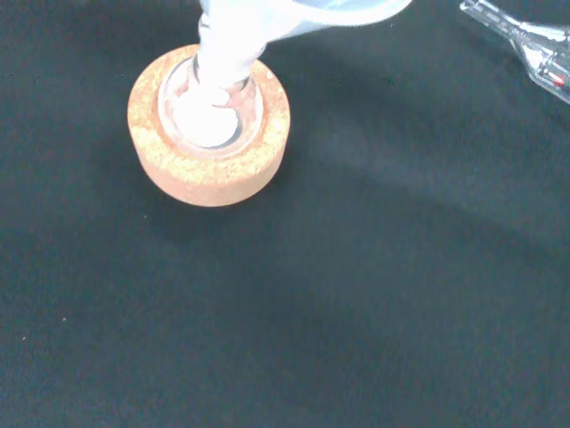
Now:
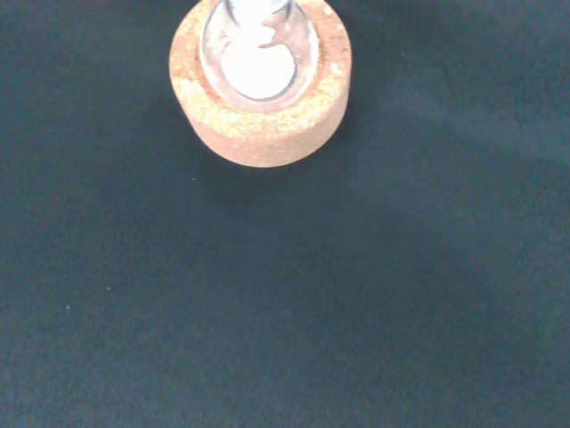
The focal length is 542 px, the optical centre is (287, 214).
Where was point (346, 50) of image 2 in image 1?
[286, 109]
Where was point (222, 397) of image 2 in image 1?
[175, 416]
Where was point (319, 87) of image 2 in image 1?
[263, 139]
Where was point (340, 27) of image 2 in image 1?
[280, 89]
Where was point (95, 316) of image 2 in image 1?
[52, 347]
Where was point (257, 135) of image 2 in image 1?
[210, 179]
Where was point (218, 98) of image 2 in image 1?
[174, 146]
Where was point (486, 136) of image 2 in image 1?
[399, 183]
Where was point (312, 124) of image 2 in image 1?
[258, 170]
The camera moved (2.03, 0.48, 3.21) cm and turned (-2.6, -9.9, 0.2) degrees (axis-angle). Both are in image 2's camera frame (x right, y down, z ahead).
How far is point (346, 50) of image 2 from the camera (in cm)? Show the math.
In image 1: (286, 109)
Lens distortion: small
Corrected for the turn = (286, 109) rotated by (2.6, 9.9, -0.2) degrees = (381, 81)
Disparity in x = 381 - 346 = 35 px
Pixels from centre = 381 - 287 = 94 px
Depth = (focal length × move right - pixels from centre × move ahead) / disparity = (542 × 2.03 - 94 × 3.21) / 35 = (1100.26 - 301.74) / 35 = 798.52 / 35 = 22.8 cm
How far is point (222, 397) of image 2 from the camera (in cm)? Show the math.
In image 1: (175, 416)
Lens distortion: small
Corrected for the turn = (175, 416) rotated by (2.6, 9.9, -0.2) degrees = (272, 385)
Disparity in x = 272 - 222 = 50 px
Pixels from centre = 272 - 287 = -15 px
Depth = (focal length × move right - pixels from centre × move ahead) / disparity = (542 × 2.03 - (-15) × 3.21) / 50 = (1100.26 - (-48.15)) / 50 = 1148.41 / 50 = 23.0 cm
